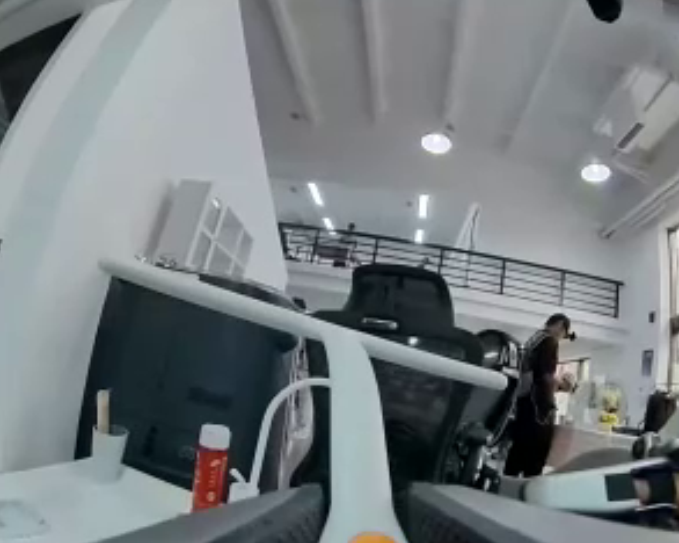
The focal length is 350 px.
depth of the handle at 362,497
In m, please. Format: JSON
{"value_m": 0.10}
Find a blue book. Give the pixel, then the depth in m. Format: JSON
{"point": null, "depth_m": null}
